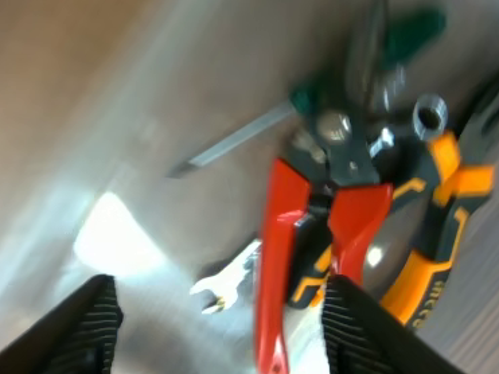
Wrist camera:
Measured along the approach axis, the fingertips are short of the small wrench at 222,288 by 0.091 m.
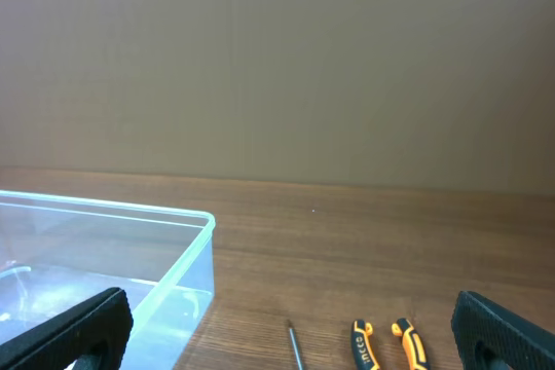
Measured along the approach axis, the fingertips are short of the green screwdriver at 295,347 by 0.145 m.
